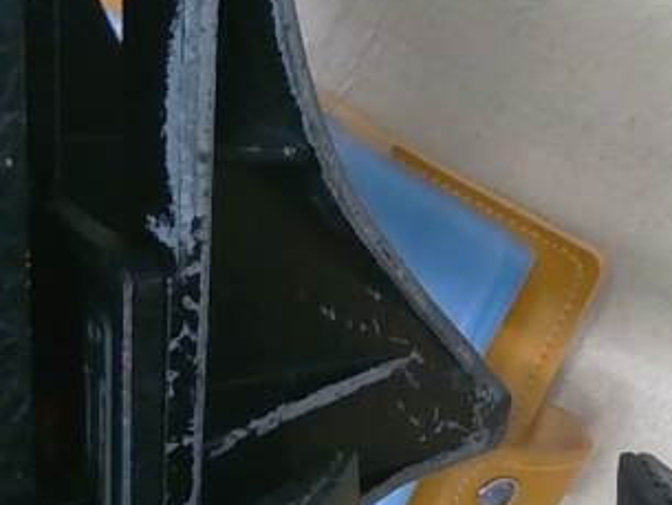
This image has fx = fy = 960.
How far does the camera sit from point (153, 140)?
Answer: 12.2 cm
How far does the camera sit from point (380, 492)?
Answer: 16.7 cm
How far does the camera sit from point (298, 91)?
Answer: 12.6 cm
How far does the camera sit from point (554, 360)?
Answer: 21.4 cm
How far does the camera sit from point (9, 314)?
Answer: 12.4 cm
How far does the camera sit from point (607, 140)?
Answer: 21.1 cm
